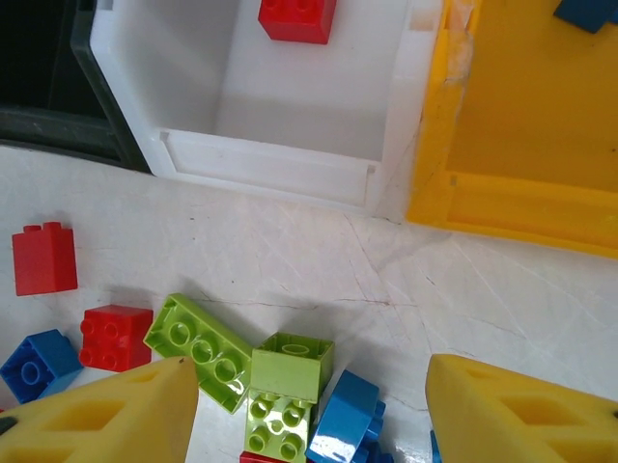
Q1. Cutting a strip off one side of this photo to lose the small blue brick near (x=43, y=366) but keep the green brick near (x=291, y=364), which side should I cut, left or right? Return JSON.
A1. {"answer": "left"}

Q2. Does the right side of the frame lie nearer to the small blue brick near (x=43, y=366) than the left side does? Return JSON.
A2. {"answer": "no"}

